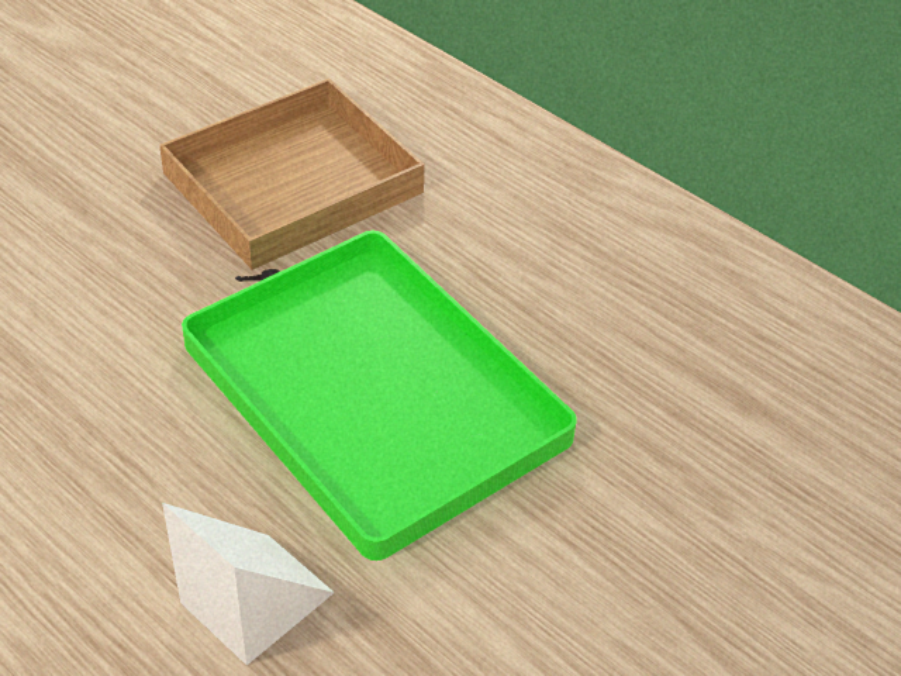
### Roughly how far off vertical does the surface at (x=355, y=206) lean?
0 deg

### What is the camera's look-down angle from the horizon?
46 deg

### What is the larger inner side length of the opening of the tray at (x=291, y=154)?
8 in

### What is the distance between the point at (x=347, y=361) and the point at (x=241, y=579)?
13 in

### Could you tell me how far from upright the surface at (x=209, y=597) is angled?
0 deg

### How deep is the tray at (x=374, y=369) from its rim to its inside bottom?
1 in

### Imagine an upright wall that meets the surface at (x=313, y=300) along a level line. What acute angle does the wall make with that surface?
90 deg

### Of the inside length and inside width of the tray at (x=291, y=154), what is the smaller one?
6 in

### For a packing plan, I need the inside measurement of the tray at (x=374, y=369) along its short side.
8 in

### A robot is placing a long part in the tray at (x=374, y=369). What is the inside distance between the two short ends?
11 in

